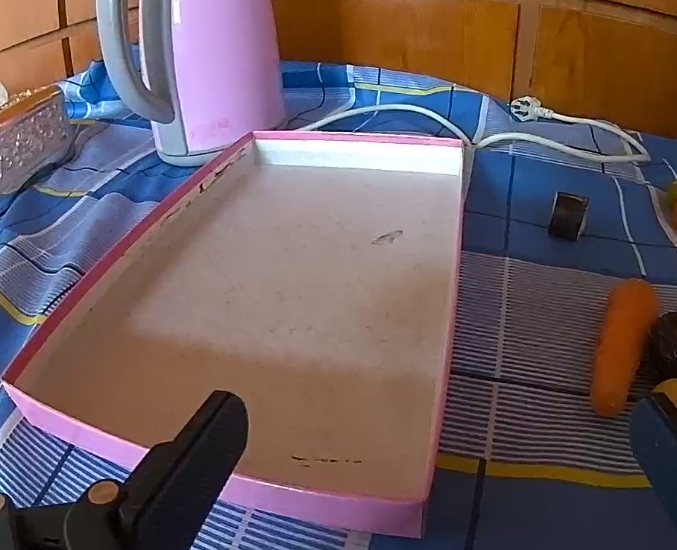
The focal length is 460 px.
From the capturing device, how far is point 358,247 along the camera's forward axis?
27.7 centimetres

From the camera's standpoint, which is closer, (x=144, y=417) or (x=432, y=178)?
(x=144, y=417)

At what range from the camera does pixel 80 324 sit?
211 mm

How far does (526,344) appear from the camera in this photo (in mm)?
206

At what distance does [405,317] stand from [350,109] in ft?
1.162

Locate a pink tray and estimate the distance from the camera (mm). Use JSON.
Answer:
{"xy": [293, 277], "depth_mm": 257}

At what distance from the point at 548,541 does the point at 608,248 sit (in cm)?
22.0

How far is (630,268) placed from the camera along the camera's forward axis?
0.254 meters

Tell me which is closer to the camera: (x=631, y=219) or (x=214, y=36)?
(x=631, y=219)

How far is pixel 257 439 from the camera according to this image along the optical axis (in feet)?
0.562

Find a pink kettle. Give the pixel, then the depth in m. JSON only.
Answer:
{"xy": [203, 24], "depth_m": 0.344}

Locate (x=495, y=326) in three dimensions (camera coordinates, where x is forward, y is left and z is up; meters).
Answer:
(0.218, -0.078, -0.026)

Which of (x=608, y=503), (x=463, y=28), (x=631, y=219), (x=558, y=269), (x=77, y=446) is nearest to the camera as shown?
(x=608, y=503)

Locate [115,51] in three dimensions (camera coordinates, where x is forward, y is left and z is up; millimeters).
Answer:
(303, 187, 170)

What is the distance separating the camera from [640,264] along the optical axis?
0.842 ft

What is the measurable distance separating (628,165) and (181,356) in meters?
0.423

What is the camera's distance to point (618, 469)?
0.142m

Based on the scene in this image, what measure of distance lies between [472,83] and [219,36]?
1.030ft

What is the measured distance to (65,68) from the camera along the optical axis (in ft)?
2.225
